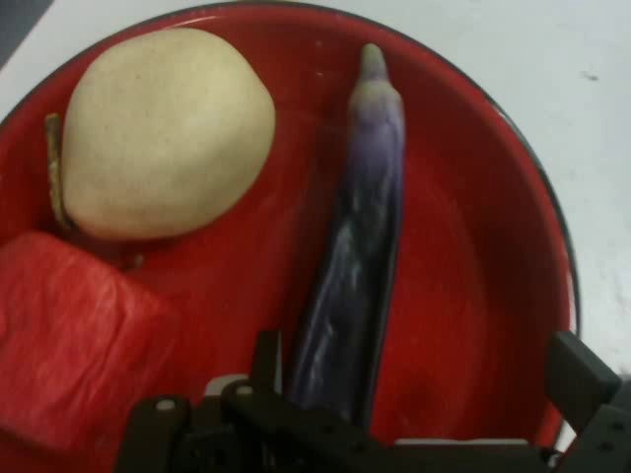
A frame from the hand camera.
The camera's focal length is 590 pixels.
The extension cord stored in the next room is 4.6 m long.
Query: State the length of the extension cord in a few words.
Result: 4.6 m long
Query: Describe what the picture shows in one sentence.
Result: A dark gripper is over a red dish that holds a long purple eggplant, a pale rounded object and a red blocky object, on a white surface.
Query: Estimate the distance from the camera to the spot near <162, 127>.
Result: 210 millimetres
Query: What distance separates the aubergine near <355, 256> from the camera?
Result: 236 millimetres
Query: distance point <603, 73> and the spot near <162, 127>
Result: 210 millimetres
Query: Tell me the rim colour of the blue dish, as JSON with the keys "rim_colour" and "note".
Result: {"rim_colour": "black", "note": "The dish is red, not blue."}
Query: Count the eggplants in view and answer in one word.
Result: One
